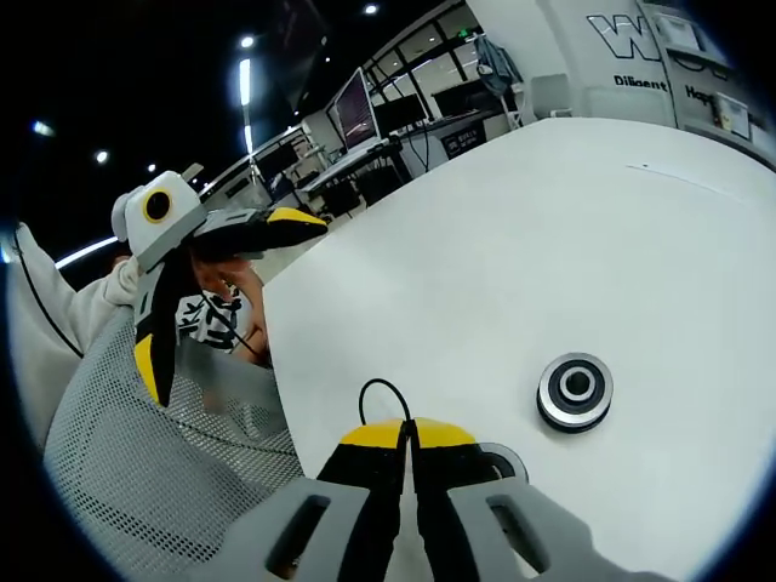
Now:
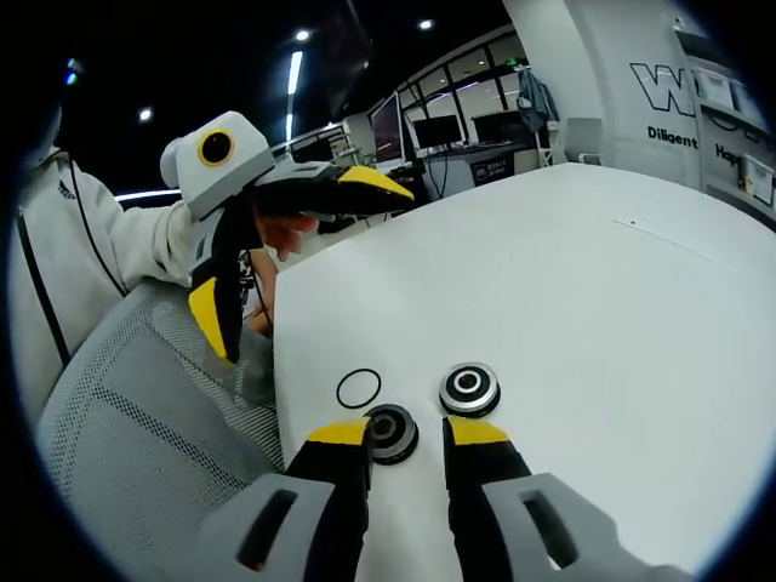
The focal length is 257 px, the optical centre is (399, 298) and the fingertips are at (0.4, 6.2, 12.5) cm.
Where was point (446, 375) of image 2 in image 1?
[546, 376]
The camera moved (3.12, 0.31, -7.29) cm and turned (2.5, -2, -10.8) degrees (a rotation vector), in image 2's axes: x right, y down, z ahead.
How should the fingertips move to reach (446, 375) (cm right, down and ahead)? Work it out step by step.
In image 1: (546, 376)
Lens distortion: too large to triangulate
Depth by eye ~ 17.9 cm
Right of the camera ~ 3.4 cm
Down from the camera ~ 5.6 cm
From the fingertips = (right, down, depth) - fingertips = (3.4, 5.6, 17.9) - (0.4, 6.2, 12.5) = (3.0, -0.6, 5.4) cm
Between the fingers? no
